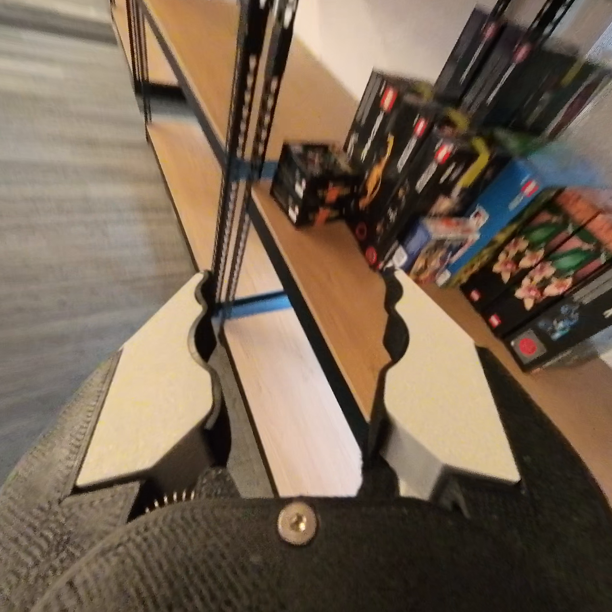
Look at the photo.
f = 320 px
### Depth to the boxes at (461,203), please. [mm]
569 millimeters

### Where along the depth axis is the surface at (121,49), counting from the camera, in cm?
226.7 centimeters

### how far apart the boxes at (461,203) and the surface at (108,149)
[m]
1.763 meters

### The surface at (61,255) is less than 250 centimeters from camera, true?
yep

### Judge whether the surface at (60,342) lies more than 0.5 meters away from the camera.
yep

